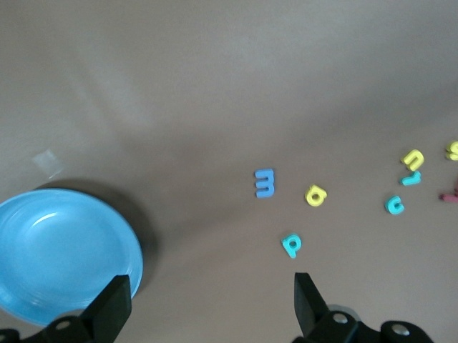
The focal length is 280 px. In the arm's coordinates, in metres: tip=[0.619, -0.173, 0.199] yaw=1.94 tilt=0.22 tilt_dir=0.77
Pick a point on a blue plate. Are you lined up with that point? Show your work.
Blue plate: at (66, 242)
Going straight down, the gripper lands at: (209, 178)
Offset right in the picture ≈ -0.191 m
Offset up in the picture ≈ -0.076 m
Picture right, in the arm's axes = (cos(yaw), sin(yaw)) = (cos(1.94), sin(1.94)) = (-0.361, 0.933)
Picture up, in the arm's axes = (-sin(yaw), cos(yaw)) = (-0.933, -0.361)
Move = offset right · picture right + offset up · picture up = -0.191 · (-0.361, 0.933) + (-0.076) · (-0.933, -0.361) = (0.140, -0.151) m
Target = tip + move = (0.619, -0.173) + (0.140, -0.151) = (0.759, -0.324) m
Distance to move = √(0.140² + (-0.151)²) = 0.206 m
Lined up (within 0.02 m)? 0.206 ≥ 0.02, so no
